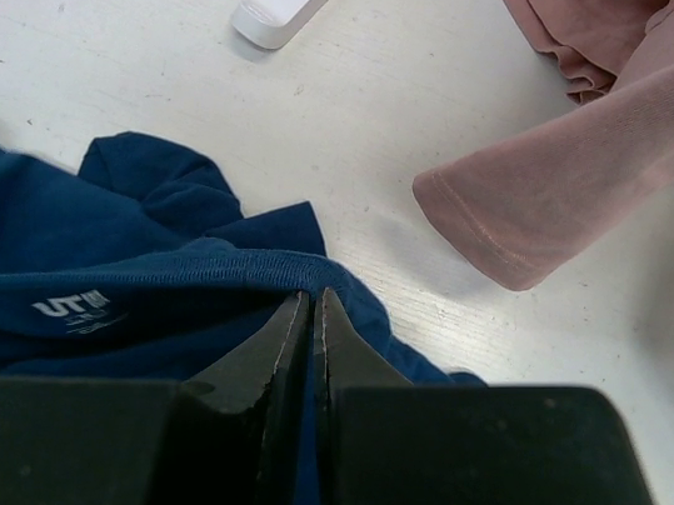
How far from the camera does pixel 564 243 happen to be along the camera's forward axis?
0.19 m

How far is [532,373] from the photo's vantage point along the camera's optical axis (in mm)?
290

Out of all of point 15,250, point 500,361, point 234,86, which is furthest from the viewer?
point 234,86

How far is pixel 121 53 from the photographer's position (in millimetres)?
313

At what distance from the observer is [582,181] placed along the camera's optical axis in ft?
0.52

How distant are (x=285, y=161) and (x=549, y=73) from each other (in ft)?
0.61

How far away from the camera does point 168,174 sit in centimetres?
28.4

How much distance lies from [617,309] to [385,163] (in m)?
0.17

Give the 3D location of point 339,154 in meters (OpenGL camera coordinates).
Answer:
(0.002, 0.062, -0.308)

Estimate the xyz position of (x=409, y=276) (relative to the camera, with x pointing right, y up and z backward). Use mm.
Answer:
(44, -15, -297)

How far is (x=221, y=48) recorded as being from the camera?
0.32 metres

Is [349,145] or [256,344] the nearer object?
[256,344]

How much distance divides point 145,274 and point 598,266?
0.873 ft

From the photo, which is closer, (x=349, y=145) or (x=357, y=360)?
(x=357, y=360)

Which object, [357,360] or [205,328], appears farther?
[205,328]

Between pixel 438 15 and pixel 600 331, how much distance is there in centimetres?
23.0

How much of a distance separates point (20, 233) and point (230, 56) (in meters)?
0.16

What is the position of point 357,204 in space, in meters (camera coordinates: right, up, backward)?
(0.012, 0.030, -0.303)

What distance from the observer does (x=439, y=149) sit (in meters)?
0.31

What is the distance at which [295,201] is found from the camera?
30.1 centimetres

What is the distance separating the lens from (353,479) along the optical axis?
0.03m

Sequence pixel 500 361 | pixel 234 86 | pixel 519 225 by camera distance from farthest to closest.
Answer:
pixel 234 86
pixel 500 361
pixel 519 225

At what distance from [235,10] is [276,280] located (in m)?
0.21
